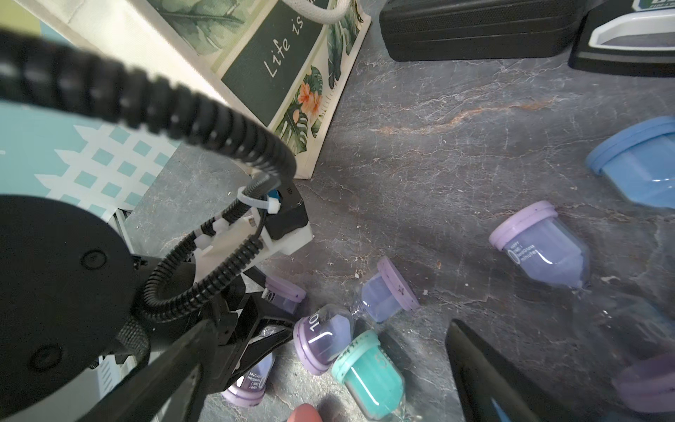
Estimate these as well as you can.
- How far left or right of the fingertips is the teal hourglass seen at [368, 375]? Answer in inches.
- Best guess: 1.0 in to the right.
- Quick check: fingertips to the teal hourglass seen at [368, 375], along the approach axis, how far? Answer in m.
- I'd say 0.036 m.
